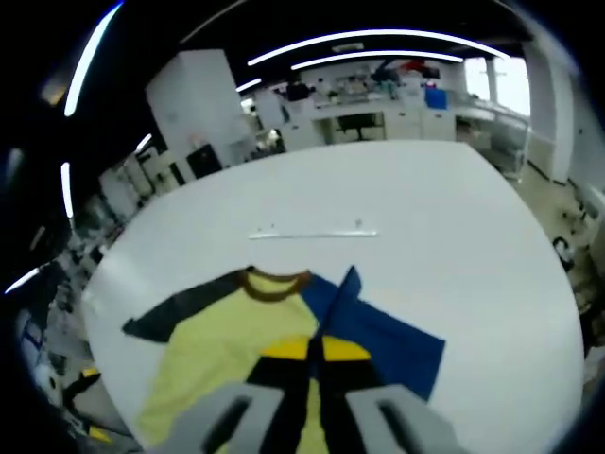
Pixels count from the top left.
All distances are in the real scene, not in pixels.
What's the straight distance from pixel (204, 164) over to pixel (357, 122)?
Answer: ~226.8 centimeters
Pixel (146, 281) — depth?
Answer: ~46.9 centimeters
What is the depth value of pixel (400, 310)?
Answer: ~24.7 centimeters
